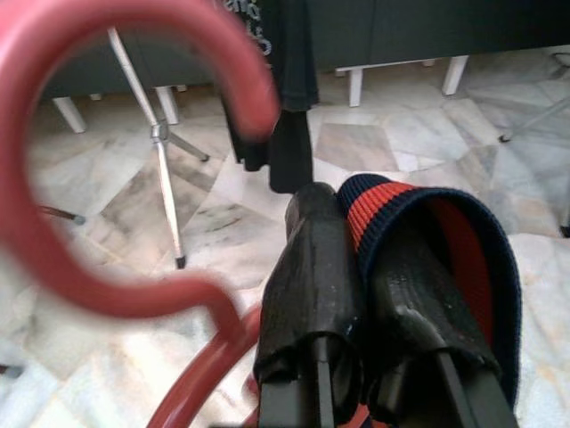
Input: How far back from the lens is the spot at pixel x=497, y=116?
(a) 1.234 meters
(b) 0.811 meters
(c) 1.877 meters
(d) 2.855 meters
Output: a
Input: Say how far the spot at pixel x=221, y=160 is from the spot at pixel x=500, y=119.
(a) 0.959 meters
(b) 1.388 meters
(c) 0.662 meters
Output: a
Input: Estimate the camera's range to the spot at pixel x=500, y=119.
(a) 0.581 meters
(b) 1.773 meters
(c) 1.222 meters
(d) 0.843 meters
Output: c
Input: Tell me the distance from the viewpoint to the spot at pixel x=355, y=156.
(a) 2.431 meters
(b) 0.560 meters
(c) 1.167 meters
(d) 5.065 meters
Output: c
Input: How far is the spot at pixel x=80, y=400 from where the picture was taken?
(a) 0.780 meters
(b) 1.244 meters
(c) 3.168 meters
(d) 1.985 meters
Output: a
Input: I need to know which is nearer the camera, the spot at pixel x=183, y=255 or the spot at pixel x=221, y=160.
(a) the spot at pixel x=183, y=255
(b) the spot at pixel x=221, y=160
Output: a
Input: Could you estimate how far the spot at pixel x=524, y=172 is from the camera?
(a) 1.062 meters
(b) 0.634 meters
(c) 0.226 meters
(d) 0.378 meters
Output: a
Input: Determine the distance from the spot at pixel x=80, y=400 to the spot at pixel x=497, y=116.
(a) 3.036 meters
(b) 1.465 meters
Output: b
